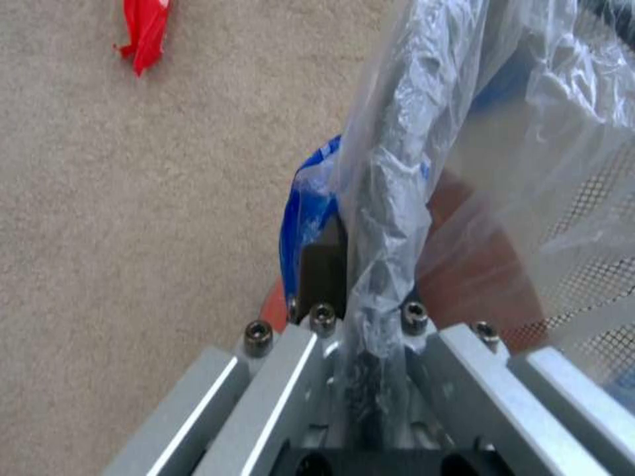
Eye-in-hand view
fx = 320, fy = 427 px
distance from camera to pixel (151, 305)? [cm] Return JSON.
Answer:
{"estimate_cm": 31.7}
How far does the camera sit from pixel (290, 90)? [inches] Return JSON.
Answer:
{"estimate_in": 16.9}
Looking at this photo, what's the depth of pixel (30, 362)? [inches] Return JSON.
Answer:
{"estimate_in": 11.0}
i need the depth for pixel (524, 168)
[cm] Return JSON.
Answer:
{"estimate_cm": 15.7}
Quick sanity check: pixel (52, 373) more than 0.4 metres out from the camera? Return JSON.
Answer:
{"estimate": false}
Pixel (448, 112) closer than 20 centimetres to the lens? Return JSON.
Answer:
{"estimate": true}
